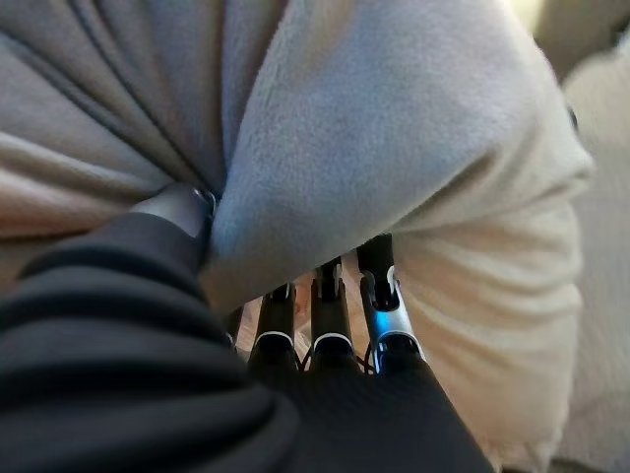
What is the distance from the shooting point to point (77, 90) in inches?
3.67

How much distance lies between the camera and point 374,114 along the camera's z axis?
81mm

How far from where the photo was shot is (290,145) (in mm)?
82

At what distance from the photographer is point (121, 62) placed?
9.0 cm

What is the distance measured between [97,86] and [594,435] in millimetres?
497

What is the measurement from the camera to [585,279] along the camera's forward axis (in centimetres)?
37.5

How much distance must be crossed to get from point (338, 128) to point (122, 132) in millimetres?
66

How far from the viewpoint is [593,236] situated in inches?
15.41

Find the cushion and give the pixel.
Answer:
(394, 148)

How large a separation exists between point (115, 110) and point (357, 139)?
0.07 meters

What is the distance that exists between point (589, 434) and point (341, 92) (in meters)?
0.45

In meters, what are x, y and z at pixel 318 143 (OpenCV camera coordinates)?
(0.007, -0.020, 0.082)

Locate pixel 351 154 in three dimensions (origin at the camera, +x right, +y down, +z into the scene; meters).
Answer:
(0.016, -0.017, 0.083)

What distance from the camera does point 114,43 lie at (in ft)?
0.29

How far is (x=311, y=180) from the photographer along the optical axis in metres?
0.08
